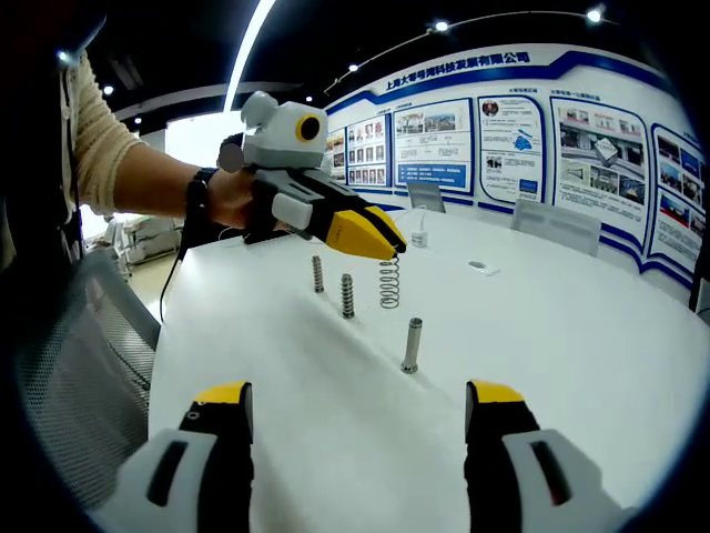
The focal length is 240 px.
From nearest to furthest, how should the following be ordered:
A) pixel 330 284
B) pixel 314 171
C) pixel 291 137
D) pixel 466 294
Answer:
pixel 291 137
pixel 314 171
pixel 466 294
pixel 330 284

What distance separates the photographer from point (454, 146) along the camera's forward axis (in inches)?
80.18

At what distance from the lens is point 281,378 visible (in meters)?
0.204

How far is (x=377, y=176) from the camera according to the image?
3180 mm

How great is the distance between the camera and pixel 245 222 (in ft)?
0.737

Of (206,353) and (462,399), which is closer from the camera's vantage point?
(462,399)

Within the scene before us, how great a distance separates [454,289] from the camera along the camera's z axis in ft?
1.223

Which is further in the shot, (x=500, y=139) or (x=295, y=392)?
(x=500, y=139)

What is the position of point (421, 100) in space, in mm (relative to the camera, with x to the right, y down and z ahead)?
(708, -2012, 2120)

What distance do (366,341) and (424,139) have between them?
272.0cm

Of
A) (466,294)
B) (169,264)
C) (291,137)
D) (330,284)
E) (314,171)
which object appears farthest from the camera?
(169,264)

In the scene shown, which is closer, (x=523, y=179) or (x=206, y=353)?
(x=206, y=353)

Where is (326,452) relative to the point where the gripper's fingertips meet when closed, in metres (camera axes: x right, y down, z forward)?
(-0.028, 0.069, 0.009)

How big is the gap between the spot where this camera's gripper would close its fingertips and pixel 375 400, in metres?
0.075

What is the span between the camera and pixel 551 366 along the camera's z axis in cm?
18.5

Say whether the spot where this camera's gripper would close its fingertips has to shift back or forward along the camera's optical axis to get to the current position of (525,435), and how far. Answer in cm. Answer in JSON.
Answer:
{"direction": "back", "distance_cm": 5.6}

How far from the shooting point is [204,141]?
306.0cm

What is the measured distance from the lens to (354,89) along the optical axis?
2968mm

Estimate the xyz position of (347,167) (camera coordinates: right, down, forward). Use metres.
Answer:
(-0.210, -1.814, 3.712)

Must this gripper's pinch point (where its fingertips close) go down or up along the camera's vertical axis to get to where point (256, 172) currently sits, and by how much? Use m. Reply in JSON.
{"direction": "up", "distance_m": 0.146}

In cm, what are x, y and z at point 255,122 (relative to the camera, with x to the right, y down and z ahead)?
(-9.2, -13.4, 16.1)

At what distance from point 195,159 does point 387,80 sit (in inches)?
135.38

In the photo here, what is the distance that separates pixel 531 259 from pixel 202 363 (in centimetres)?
72.9

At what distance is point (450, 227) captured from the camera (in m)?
0.835

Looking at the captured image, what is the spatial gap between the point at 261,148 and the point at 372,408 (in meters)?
0.237

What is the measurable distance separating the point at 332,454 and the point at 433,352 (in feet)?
0.496

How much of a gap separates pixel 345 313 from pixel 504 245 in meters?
0.582
